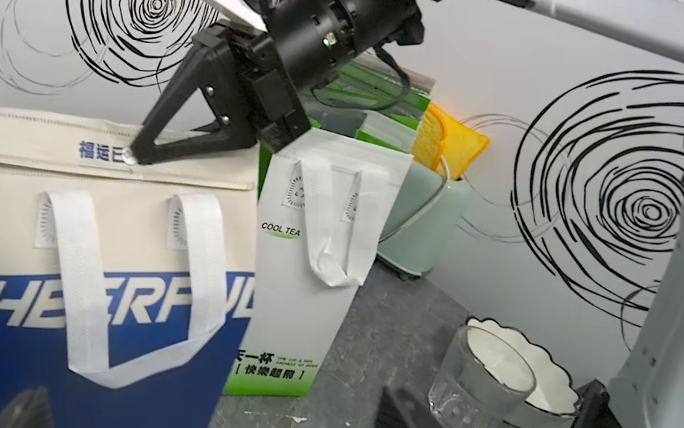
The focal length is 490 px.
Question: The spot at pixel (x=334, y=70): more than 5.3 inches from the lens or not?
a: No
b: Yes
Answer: b: Yes

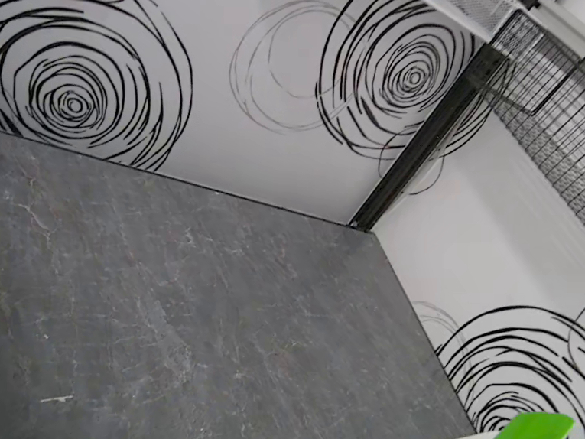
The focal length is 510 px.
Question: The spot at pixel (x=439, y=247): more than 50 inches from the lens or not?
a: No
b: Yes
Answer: a: No

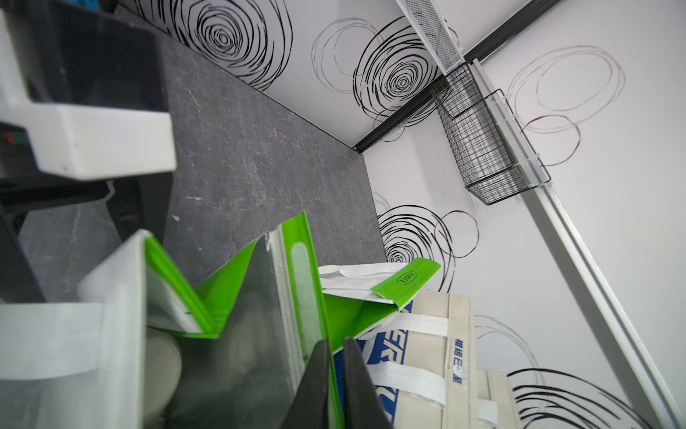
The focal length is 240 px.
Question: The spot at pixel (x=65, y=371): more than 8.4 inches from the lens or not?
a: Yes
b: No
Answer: b: No

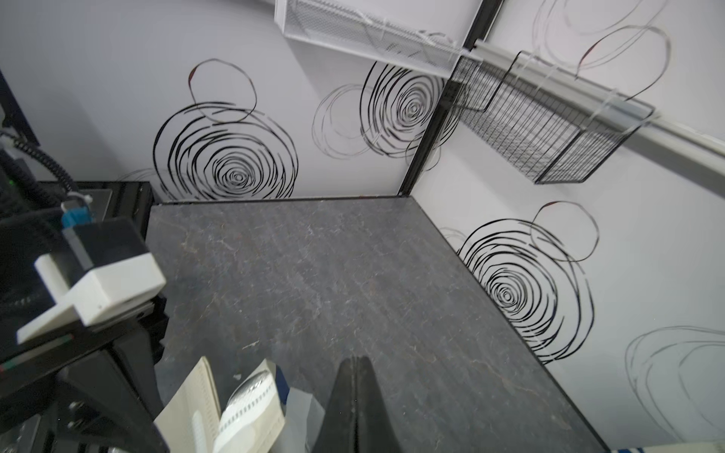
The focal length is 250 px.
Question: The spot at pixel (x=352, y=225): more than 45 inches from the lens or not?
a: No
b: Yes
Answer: a: No

